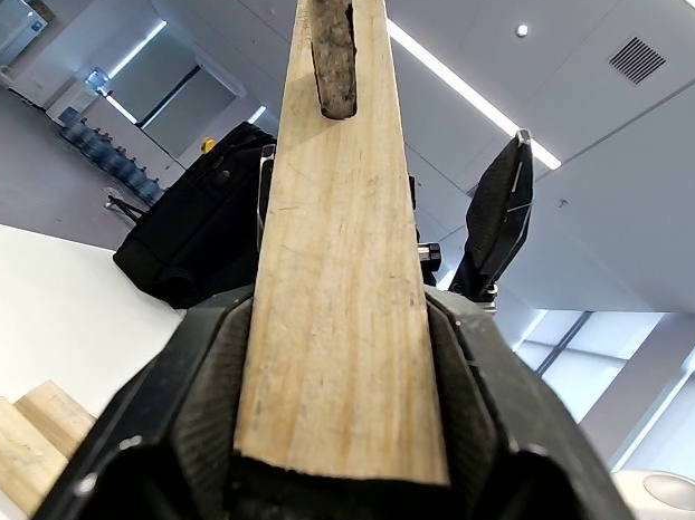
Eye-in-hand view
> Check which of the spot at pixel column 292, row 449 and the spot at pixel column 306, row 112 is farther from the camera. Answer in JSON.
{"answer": "spot at pixel column 306, row 112"}
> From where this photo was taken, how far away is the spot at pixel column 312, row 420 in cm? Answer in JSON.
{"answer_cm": 6.6}
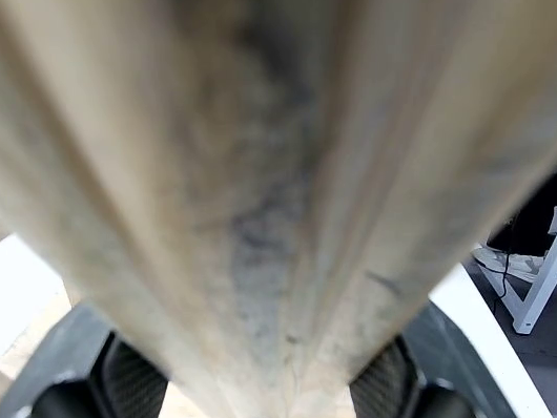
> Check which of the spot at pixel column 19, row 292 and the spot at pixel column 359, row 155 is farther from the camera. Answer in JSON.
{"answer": "spot at pixel column 19, row 292"}
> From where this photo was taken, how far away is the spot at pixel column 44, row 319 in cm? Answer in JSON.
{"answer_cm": 26.6}
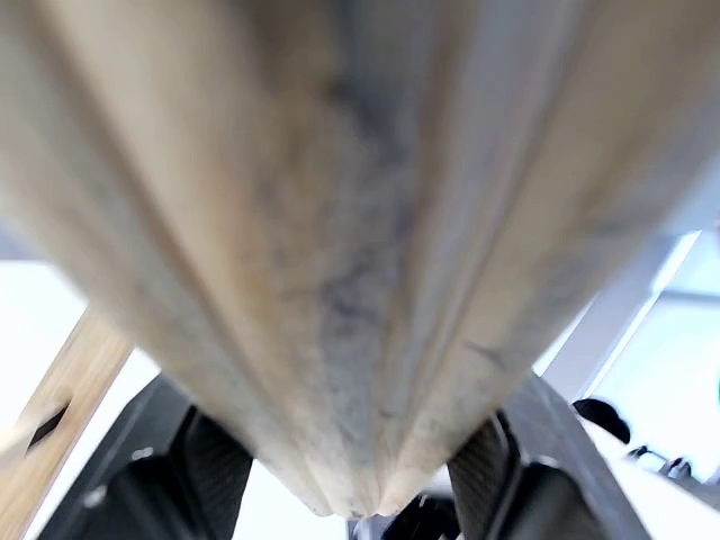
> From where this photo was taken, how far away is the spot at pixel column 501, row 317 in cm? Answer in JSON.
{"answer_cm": 5.2}
